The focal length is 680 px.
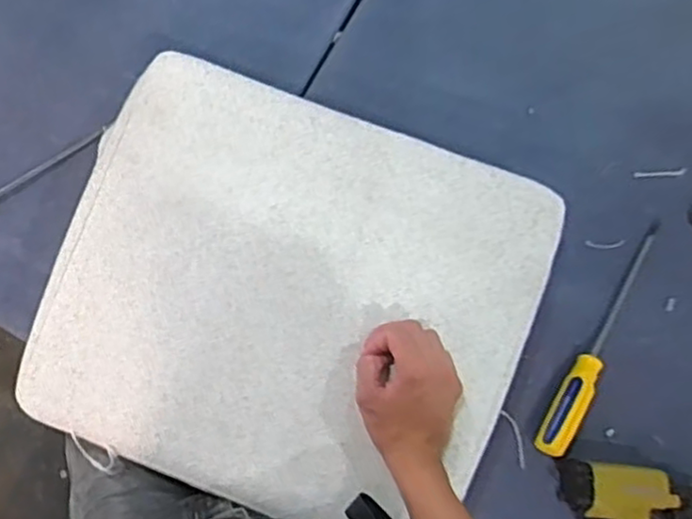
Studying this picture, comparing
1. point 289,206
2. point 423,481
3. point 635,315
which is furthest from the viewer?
point 635,315

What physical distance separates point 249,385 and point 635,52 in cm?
63.2

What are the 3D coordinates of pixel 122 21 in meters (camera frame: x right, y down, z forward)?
(-0.277, -0.296, 0.810)

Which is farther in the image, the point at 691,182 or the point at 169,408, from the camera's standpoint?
the point at 691,182

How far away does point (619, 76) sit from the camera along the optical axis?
92.4 cm

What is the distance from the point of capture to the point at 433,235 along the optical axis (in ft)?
2.419

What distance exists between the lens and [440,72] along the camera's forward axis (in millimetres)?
894

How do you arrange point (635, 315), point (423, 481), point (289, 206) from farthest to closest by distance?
point (635, 315), point (289, 206), point (423, 481)

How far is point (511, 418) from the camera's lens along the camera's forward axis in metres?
0.800

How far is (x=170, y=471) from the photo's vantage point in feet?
2.147

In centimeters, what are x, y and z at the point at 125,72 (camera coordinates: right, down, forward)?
(-26.9, -22.8, 79.7)

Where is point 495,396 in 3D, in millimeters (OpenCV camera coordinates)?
(140, 138, 729)

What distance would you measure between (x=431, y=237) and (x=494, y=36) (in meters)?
0.321

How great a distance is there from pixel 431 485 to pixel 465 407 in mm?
108

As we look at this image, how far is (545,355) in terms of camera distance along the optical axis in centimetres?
83.3

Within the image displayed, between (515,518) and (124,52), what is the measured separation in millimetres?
697

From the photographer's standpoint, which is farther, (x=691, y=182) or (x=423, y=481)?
(x=691, y=182)

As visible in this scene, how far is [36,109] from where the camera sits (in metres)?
0.765

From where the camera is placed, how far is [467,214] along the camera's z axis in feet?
2.438

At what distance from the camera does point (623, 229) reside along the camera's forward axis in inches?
35.50

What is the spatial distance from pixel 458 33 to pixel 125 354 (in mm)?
578

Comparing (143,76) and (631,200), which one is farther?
(631,200)

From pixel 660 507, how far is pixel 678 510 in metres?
0.026
